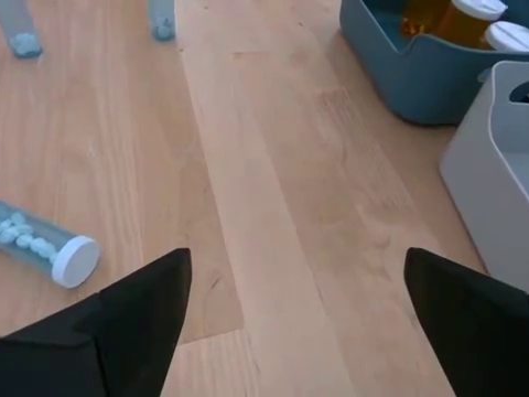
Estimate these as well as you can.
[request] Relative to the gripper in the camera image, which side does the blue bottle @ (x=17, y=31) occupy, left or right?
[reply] left
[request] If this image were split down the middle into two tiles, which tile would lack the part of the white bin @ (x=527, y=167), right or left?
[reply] left
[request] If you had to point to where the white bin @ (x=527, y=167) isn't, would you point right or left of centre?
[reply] left
